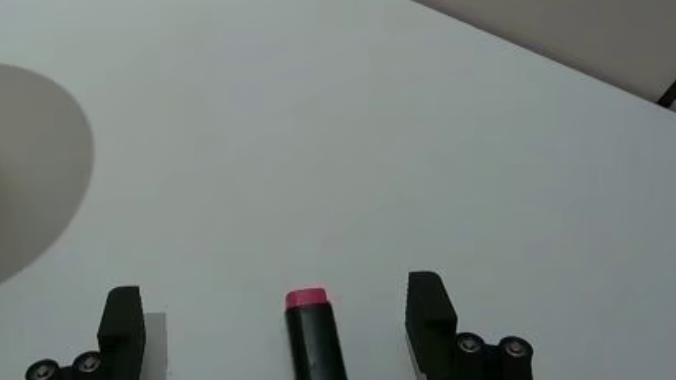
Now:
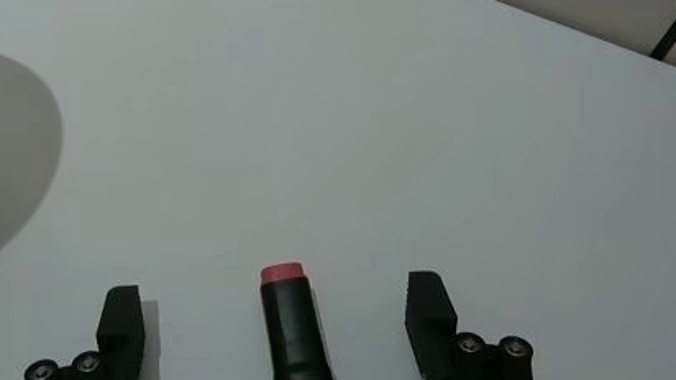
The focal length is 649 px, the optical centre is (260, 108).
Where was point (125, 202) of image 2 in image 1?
[152, 222]
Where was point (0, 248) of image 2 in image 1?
[31, 261]
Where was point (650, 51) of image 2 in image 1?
[657, 99]
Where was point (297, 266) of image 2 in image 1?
[321, 291]
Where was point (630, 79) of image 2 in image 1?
[637, 124]
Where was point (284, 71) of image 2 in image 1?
[307, 102]
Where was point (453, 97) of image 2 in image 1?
[468, 134]
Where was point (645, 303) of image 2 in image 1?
[648, 341]
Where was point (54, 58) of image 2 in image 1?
[86, 78]
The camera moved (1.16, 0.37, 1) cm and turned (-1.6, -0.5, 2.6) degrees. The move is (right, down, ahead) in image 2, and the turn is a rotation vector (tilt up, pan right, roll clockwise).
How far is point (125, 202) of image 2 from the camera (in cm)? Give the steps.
Match in image 1: (152, 222)
Lens distortion: small
Without the rotation = (152, 222) rotated by (1.6, 0.5, -2.6) degrees = (163, 208)
Disparity in x = 163 - 125 = 38 px
Pixels from centre = 163 - 260 = -97 px
Depth = (focal length * move right - pixels from centre * move ahead) / disparity = (649 * 1.16 - (-97) * 1) / 38 = (752.84 - (-97)) / 38 = 849.84 / 38 = 22.4 cm
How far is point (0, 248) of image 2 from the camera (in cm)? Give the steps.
Match in image 1: (31, 261)
Lens distortion: small
Without the rotation = (31, 261) rotated by (1.6, 0.5, -2.6) degrees = (45, 252)
Disparity in x = 45 - 0 = 45 px
Pixels from centre = 45 - 260 = -215 px
Depth = (focal length * move right - pixels from centre * move ahead) / disparity = (649 * 1.16 - (-215) * 1) / 45 = (752.84 - (-215)) / 45 = 967.84 / 45 = 21.5 cm
